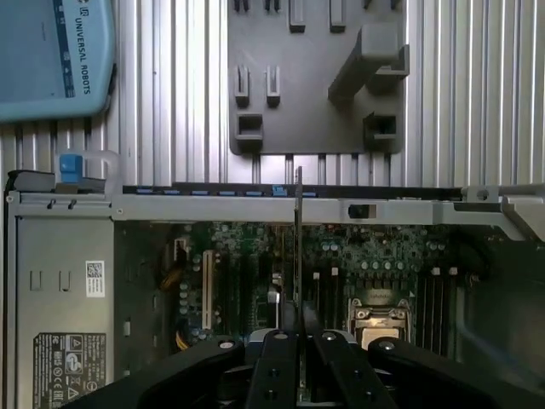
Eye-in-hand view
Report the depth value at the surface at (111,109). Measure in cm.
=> It's roughly 39.2 centimetres from the lens.
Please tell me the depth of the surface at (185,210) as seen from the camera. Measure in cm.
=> 22.8 centimetres, roughly.
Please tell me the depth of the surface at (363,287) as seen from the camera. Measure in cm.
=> Around 38.5 centimetres.
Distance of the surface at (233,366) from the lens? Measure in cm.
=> About 9.8 centimetres.
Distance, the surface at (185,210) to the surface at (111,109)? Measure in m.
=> Around 0.240 metres, point to point.
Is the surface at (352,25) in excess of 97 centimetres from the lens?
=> no
